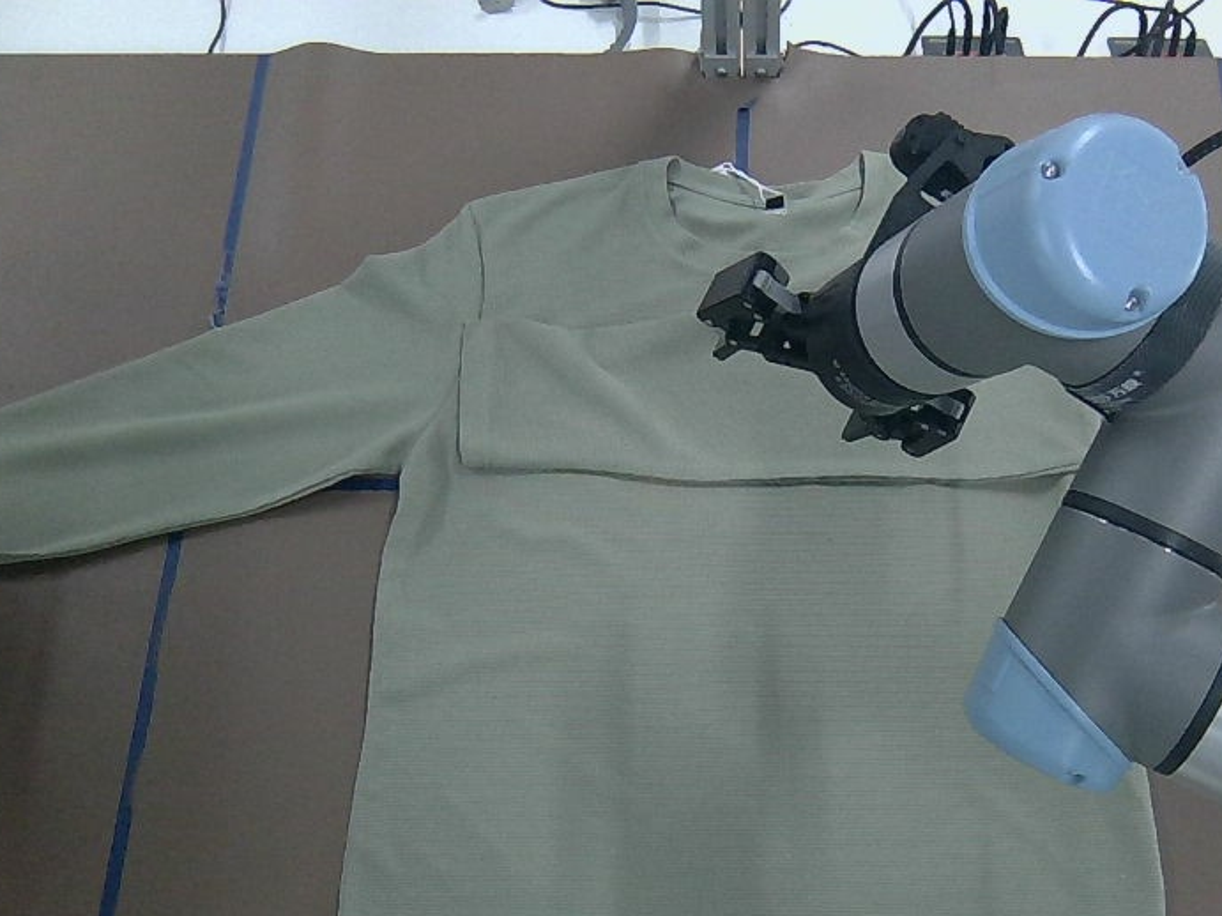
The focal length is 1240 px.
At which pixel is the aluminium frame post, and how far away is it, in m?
(740, 38), 0.991 m
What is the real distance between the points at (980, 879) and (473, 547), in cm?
41.7
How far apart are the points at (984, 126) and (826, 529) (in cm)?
39.4
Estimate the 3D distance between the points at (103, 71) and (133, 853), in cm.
66.6
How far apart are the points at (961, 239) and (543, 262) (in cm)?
57.6
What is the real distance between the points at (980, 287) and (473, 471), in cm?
52.2
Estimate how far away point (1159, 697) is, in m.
0.495
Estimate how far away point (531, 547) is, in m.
0.876
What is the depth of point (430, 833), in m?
0.803
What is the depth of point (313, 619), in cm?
85.8
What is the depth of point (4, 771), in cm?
82.1
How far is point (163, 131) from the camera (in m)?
1.009
